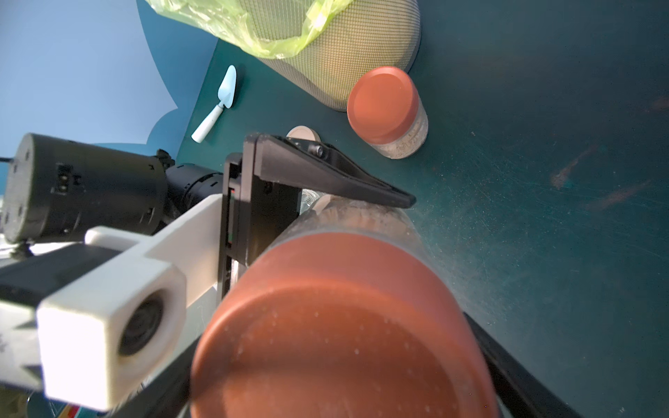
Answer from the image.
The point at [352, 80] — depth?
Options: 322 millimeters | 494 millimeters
322 millimeters
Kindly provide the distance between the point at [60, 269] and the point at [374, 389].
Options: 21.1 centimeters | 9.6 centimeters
9.6 centimeters
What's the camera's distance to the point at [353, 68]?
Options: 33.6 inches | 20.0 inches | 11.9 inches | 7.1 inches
11.9 inches
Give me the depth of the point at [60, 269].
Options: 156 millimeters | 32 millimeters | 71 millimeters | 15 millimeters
71 millimeters
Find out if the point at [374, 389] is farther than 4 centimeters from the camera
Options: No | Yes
Yes
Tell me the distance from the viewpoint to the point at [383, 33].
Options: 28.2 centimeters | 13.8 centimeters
28.2 centimeters
